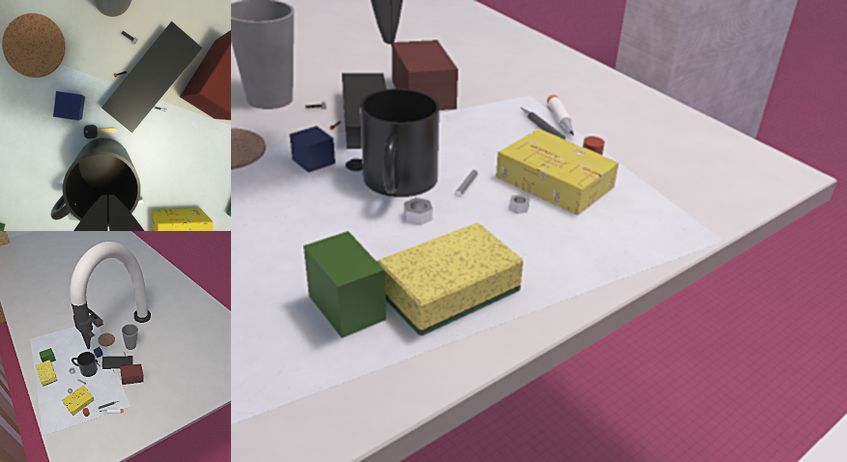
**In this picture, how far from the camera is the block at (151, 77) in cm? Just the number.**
22.3

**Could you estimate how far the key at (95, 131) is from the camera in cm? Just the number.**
24.7

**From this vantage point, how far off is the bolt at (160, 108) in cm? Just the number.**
25.0

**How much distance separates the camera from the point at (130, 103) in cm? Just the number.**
22.3

